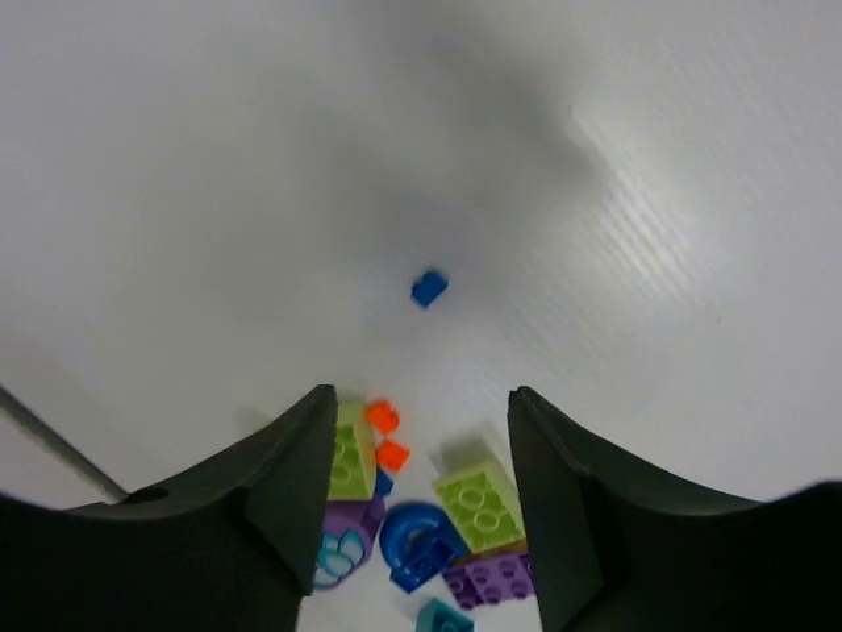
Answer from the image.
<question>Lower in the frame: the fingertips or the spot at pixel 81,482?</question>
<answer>the spot at pixel 81,482</answer>
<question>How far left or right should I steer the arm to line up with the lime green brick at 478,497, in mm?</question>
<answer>28 to the right</answer>
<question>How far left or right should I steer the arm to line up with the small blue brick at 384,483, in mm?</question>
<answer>22 to the left</answer>
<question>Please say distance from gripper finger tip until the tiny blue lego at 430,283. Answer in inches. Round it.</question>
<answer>4</answer>
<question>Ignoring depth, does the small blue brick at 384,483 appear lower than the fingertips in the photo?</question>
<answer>yes</answer>
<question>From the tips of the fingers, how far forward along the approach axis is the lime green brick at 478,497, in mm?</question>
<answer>25</answer>
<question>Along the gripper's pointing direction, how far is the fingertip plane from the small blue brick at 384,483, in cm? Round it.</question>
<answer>4</answer>
